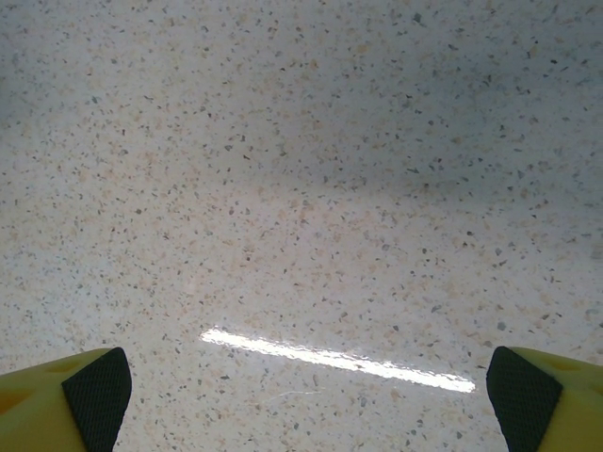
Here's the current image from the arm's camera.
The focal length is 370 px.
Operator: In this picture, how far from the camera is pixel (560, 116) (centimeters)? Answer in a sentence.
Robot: The distance between the lens and pixel (560, 116) is 15.2 cm.
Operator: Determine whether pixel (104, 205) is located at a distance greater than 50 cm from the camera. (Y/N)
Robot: N
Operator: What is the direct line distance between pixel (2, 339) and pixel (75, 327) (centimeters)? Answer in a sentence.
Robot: Measured in 3D, the distance from pixel (2, 339) to pixel (75, 327) is 7.4 cm.
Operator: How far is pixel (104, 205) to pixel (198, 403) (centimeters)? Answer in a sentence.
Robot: From pixel (104, 205) to pixel (198, 403) it is 13.5 cm.
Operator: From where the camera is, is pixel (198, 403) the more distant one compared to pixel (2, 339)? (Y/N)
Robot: N
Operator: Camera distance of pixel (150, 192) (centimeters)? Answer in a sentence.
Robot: The range from the camera to pixel (150, 192) is 21.8 cm.
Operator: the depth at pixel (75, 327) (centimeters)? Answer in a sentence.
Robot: Along the camera's viewing axis, pixel (75, 327) is 24.5 cm out.
